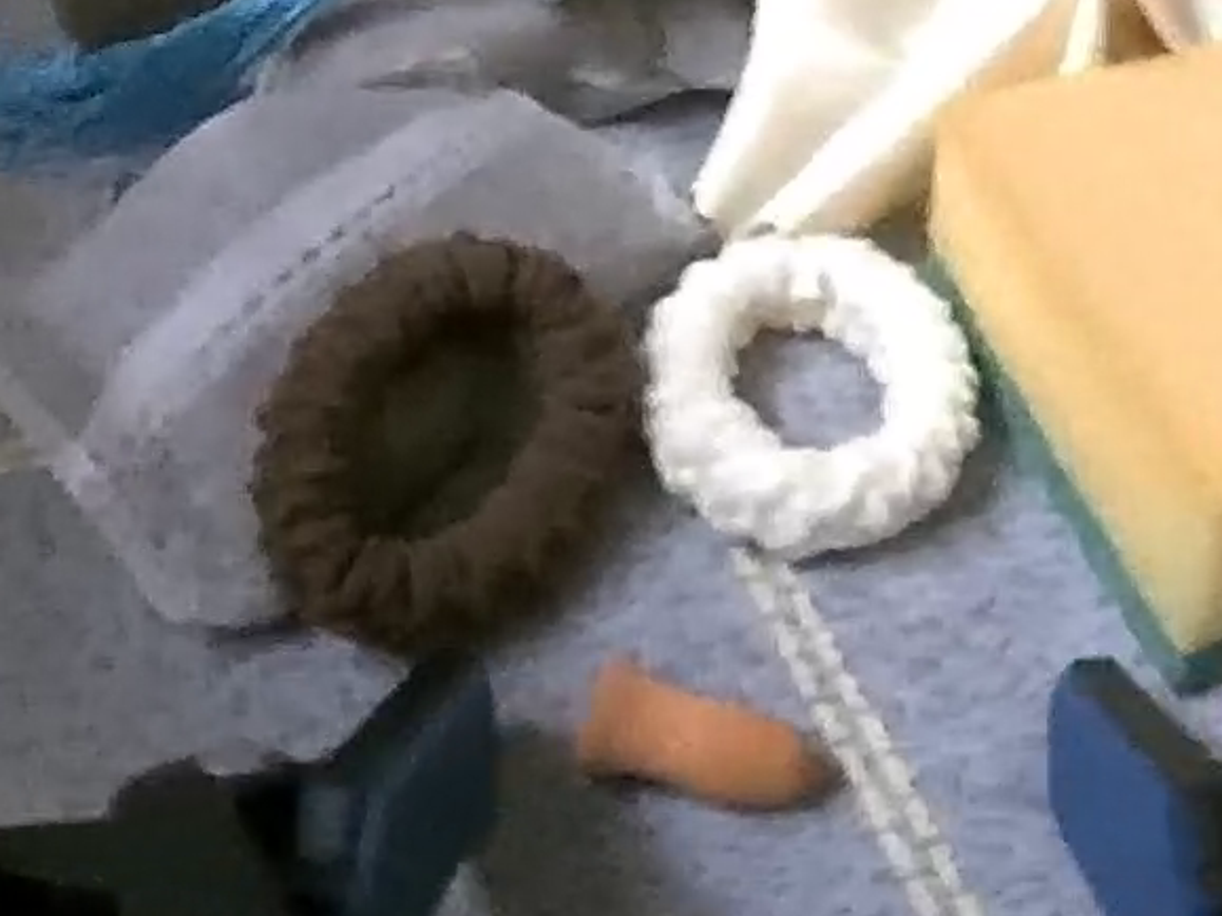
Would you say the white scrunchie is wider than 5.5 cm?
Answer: no
